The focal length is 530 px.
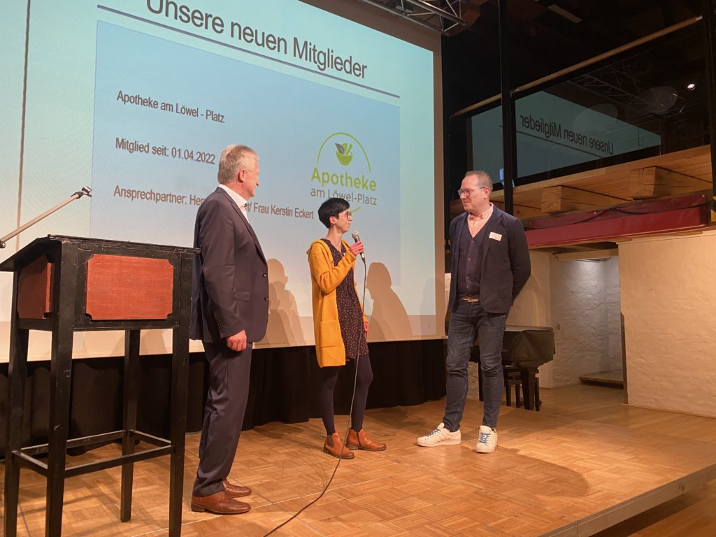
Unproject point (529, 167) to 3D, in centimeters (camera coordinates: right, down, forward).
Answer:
(194, -114, 595)

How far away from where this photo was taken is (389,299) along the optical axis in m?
3.77

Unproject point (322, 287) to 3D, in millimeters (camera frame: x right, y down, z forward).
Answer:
(-173, 91, 2584)

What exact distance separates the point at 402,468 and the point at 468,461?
34 centimetres

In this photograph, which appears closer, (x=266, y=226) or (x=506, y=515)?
(x=506, y=515)

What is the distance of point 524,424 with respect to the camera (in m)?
3.37

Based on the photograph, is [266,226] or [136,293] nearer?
[136,293]

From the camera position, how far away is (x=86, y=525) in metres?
1.78

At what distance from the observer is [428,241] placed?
406cm

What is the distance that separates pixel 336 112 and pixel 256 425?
216cm

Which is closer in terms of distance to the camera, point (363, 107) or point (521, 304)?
point (363, 107)

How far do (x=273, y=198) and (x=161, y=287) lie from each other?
5.99ft

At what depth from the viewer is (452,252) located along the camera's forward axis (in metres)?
2.96

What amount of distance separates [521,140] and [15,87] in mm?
4935

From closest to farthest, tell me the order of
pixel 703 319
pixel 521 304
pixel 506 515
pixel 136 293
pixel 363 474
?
pixel 136 293, pixel 506 515, pixel 363 474, pixel 703 319, pixel 521 304

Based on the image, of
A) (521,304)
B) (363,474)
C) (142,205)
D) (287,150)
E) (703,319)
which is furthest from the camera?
(521,304)

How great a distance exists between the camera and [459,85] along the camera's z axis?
7.18 meters

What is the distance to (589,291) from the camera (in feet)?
24.3

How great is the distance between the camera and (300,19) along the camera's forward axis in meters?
3.48

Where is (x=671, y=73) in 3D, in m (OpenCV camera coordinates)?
(2.87, -1.78, 4.82)

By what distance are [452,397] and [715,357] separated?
11.8ft

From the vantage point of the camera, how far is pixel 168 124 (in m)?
2.95

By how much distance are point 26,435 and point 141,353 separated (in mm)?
655
